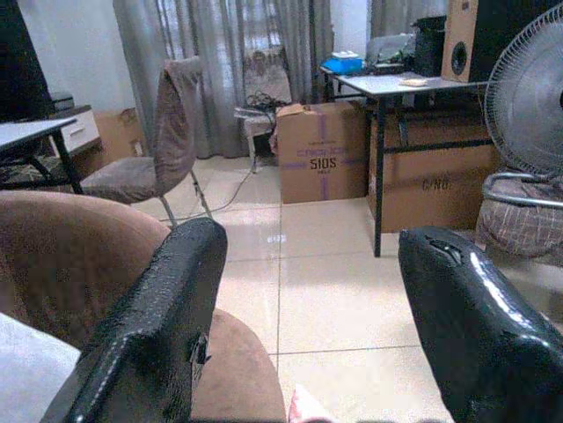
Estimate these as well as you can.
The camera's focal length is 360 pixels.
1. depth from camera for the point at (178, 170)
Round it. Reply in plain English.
Looks like 145cm.
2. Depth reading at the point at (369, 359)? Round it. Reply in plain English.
Its depth is about 104cm.
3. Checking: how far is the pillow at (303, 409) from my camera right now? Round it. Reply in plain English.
It's about 58cm away.
